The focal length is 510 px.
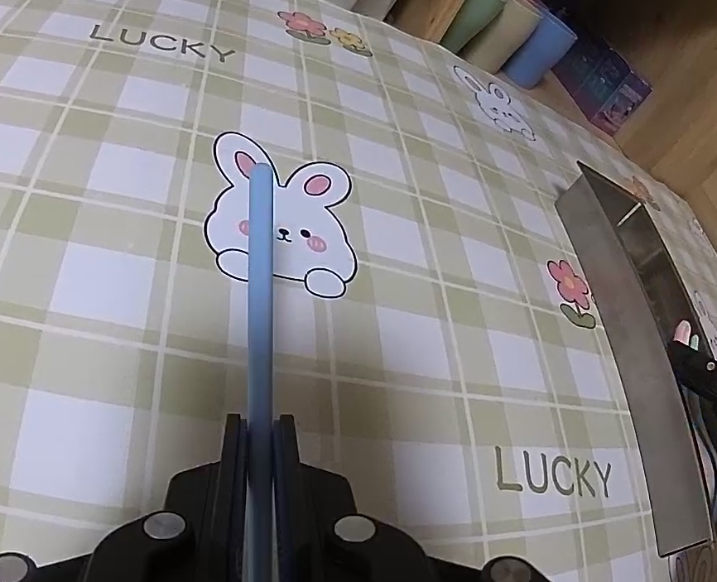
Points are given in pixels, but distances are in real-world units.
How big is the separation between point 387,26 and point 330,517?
1.559 ft

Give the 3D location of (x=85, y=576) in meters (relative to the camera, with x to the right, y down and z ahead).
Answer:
(-0.038, 0.043, 0.059)

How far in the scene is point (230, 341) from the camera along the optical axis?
0.181m

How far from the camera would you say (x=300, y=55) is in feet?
1.099

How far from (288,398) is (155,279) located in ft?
0.219

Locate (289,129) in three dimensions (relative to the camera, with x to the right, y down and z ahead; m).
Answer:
(-0.036, -0.090, 0.273)

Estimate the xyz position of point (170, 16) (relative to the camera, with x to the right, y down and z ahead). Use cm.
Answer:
(-12.1, -19.2, 29.7)

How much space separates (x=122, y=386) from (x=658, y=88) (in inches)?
32.26

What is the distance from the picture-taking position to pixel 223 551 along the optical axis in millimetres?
74

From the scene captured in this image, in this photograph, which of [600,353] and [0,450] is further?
[600,353]

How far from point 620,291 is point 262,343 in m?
0.268

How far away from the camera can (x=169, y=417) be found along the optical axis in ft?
0.505

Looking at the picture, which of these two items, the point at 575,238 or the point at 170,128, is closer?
the point at 170,128

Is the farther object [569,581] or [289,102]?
[289,102]

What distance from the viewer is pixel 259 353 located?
0.135 metres

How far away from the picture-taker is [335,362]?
199 millimetres

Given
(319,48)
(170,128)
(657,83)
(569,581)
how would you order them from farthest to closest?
1. (657,83)
2. (319,48)
3. (170,128)
4. (569,581)

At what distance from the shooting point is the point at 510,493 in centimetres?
20.4

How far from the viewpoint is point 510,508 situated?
0.200 m

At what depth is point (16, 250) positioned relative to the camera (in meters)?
0.156

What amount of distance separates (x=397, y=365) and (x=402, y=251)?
0.068m

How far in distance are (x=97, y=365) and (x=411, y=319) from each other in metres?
0.137

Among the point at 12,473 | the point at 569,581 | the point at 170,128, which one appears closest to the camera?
the point at 12,473
